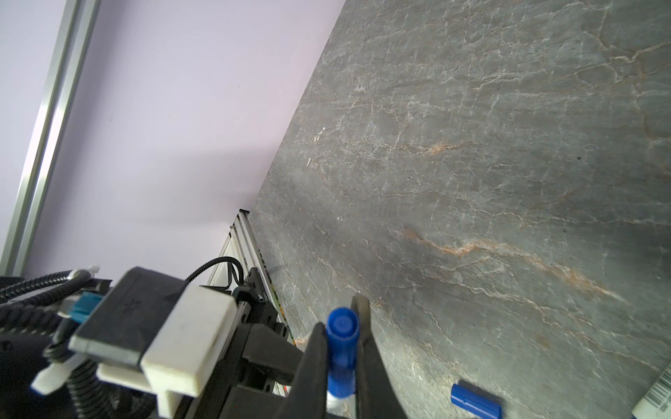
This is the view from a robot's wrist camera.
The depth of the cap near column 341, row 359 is 8.2 cm.
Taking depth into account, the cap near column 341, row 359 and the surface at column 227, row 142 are 60.5 cm apart.
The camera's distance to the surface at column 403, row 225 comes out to 28.5 cm.
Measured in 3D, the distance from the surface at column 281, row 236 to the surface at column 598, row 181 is 44.8 cm.
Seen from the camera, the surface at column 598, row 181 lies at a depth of 17.4 cm.
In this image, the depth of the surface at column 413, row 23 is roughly 35.9 cm.
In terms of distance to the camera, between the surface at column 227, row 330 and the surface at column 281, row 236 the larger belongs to the surface at column 281, row 236.
